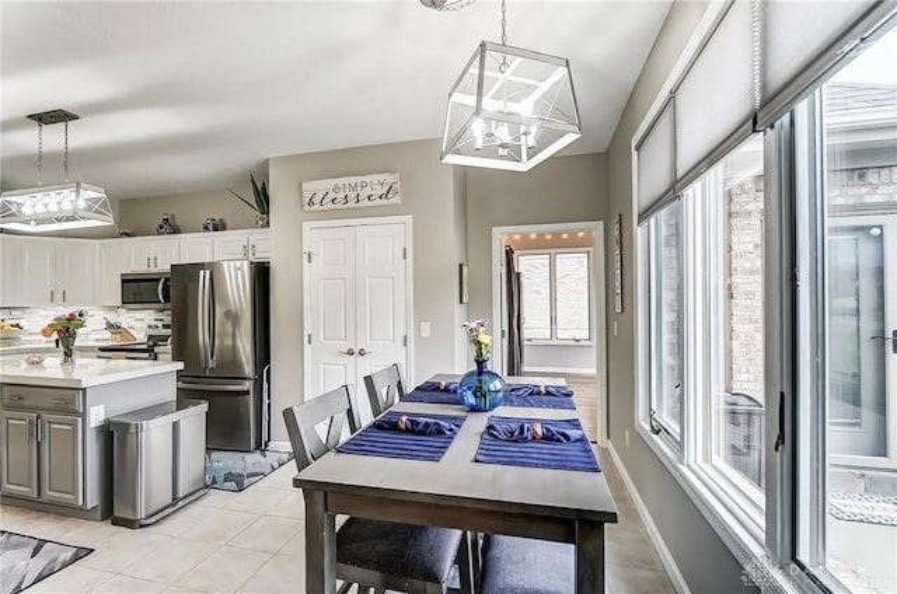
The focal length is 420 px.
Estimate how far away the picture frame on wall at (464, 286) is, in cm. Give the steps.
Endpoints: (463, 263), (463, 304)
True span ≈ 37.6 cm
Span in pixels = 304 - 263 = 41 px
Depth = focal length · true span / span in pixels = 420 · 37.6 / 41 = 385.2 cm
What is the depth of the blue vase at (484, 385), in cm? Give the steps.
Endpoints: (481, 359), (481, 412)
True span ≈ 24.5 cm
Span in pixels = 412 - 359 = 53 px
Depth = focal length · true span / span in pixels = 420 · 24.5 / 53 = 194.2 cm
